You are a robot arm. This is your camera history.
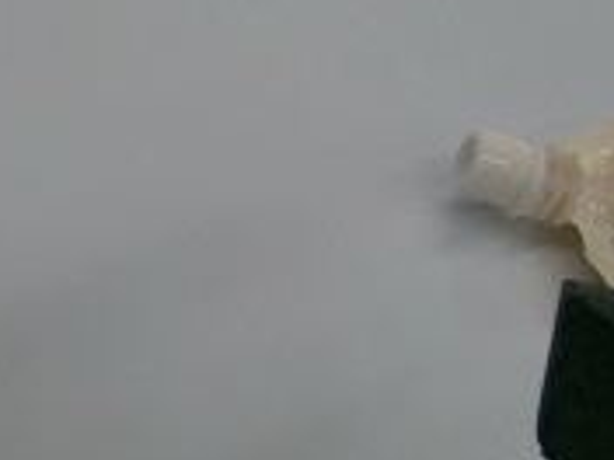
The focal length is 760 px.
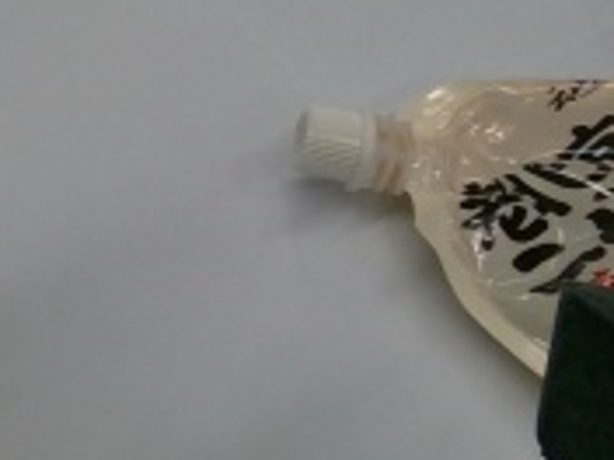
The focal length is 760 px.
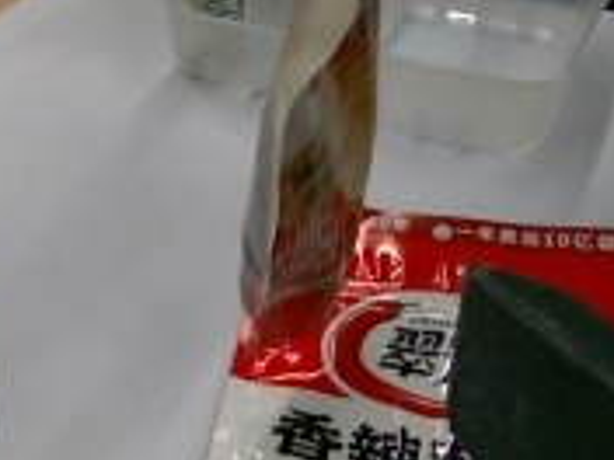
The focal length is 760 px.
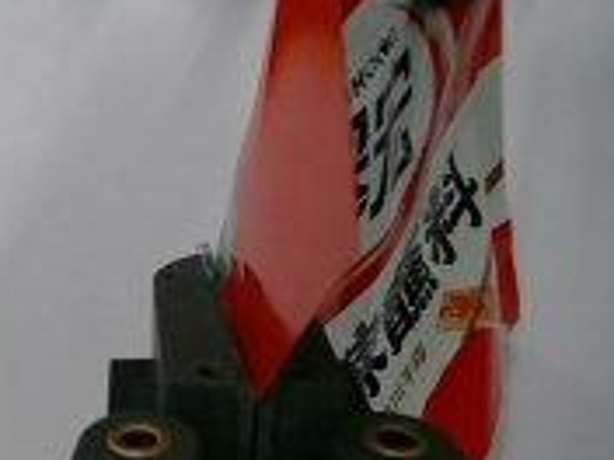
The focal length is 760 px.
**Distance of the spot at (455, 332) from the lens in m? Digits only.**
0.220

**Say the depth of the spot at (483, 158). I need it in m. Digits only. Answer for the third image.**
0.426

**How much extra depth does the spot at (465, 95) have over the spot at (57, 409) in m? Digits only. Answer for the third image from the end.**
0.061

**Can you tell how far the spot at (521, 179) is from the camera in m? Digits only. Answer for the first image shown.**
0.202

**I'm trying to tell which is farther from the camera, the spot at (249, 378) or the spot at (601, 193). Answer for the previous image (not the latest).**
spot at (601, 193)

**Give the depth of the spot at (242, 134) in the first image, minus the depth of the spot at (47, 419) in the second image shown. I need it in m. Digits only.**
0.075

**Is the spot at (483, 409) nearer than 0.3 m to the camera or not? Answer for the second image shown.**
Yes

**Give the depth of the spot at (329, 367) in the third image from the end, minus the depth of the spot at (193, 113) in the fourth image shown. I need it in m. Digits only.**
-0.187

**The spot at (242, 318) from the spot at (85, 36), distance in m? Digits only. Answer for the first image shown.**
0.134

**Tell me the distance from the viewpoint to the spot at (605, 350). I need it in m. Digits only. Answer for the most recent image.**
0.289

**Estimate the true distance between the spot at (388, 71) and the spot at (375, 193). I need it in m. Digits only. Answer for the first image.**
0.057

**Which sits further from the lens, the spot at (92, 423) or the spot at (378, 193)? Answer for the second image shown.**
spot at (378, 193)

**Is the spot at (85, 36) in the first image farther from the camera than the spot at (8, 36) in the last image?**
No

